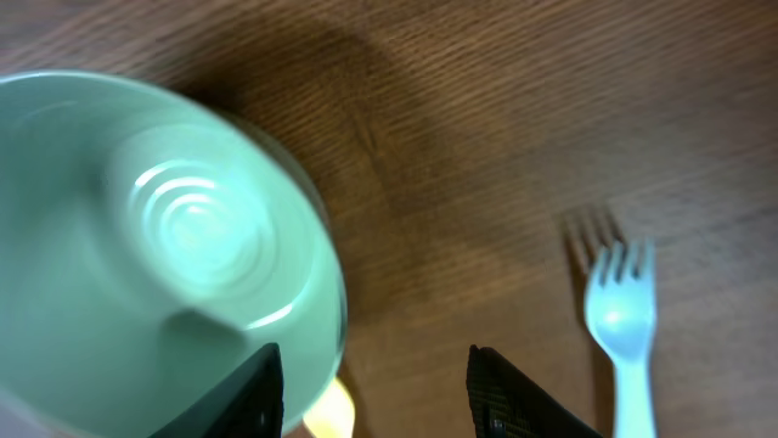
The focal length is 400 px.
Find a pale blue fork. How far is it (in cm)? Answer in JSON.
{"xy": [620, 312], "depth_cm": 15.5}
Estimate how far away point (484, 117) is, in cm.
13.3
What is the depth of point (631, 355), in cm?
16.0
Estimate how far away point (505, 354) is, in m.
0.169
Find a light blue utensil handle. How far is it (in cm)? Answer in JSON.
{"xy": [636, 391], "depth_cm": 17.0}
